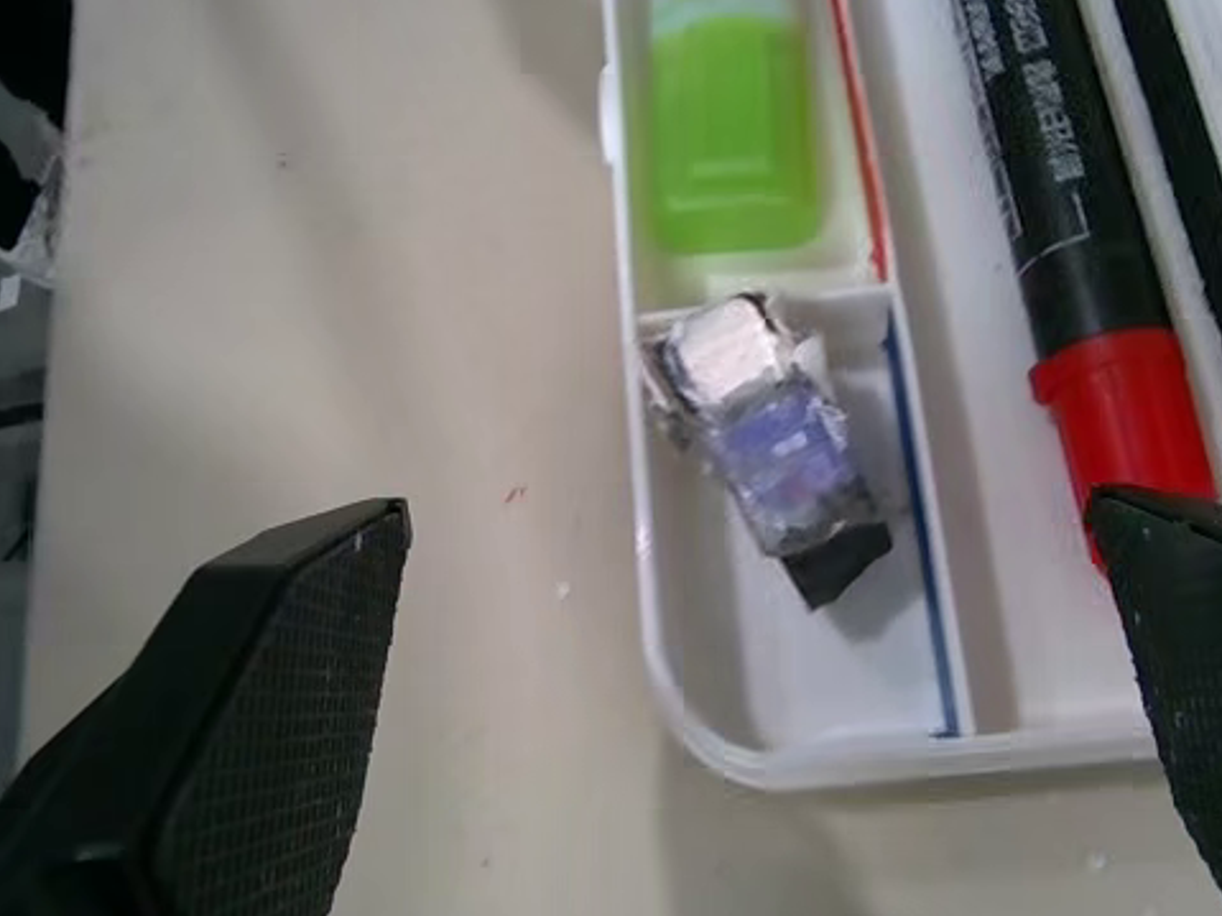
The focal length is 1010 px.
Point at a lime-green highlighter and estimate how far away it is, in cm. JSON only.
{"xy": [736, 47], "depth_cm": 16.1}
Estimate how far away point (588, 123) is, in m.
0.179
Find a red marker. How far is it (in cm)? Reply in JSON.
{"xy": [1065, 187], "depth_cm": 14.1}
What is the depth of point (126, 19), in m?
0.205
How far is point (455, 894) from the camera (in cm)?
13.5
